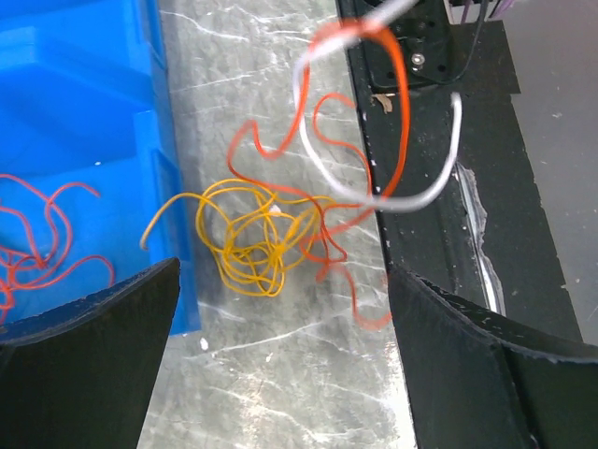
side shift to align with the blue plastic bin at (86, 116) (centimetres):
left 13
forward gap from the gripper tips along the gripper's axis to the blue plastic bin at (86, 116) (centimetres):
11
